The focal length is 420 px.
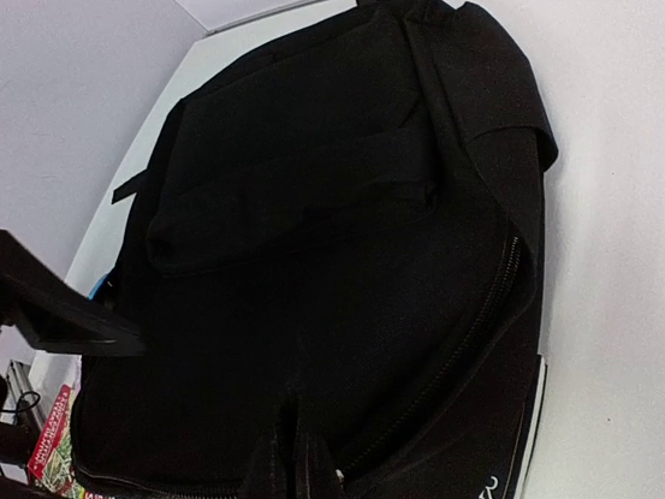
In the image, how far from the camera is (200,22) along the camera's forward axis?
742 millimetres

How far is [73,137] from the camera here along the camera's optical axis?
0.607 metres

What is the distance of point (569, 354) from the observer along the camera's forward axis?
0.203 meters

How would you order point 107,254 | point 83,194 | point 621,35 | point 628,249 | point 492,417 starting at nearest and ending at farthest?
point 492,417
point 628,249
point 621,35
point 107,254
point 83,194

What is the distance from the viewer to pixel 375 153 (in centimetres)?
21.7

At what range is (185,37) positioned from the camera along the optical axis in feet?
2.406

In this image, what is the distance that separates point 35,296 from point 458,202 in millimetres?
200

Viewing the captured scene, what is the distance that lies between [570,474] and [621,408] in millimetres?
44

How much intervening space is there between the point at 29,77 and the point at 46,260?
320 millimetres

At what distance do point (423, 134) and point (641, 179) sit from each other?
148 mm

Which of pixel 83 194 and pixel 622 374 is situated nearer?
pixel 622 374

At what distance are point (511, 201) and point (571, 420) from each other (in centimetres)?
12.3

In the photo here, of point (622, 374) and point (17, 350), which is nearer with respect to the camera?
point (622, 374)

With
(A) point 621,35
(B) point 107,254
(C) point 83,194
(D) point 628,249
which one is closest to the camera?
(D) point 628,249

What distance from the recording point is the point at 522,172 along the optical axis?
0.637 feet

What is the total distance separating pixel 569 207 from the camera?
0.767ft

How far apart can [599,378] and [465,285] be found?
3.94 inches

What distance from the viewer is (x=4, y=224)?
1.758ft

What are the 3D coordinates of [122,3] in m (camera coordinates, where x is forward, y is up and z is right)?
(0.608, 0.462, -0.387)

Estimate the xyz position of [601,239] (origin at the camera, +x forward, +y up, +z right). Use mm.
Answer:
(214, 5, 163)

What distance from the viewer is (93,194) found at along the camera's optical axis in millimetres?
658

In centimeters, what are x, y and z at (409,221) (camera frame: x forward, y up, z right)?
(21.6, 1.4, 4.1)
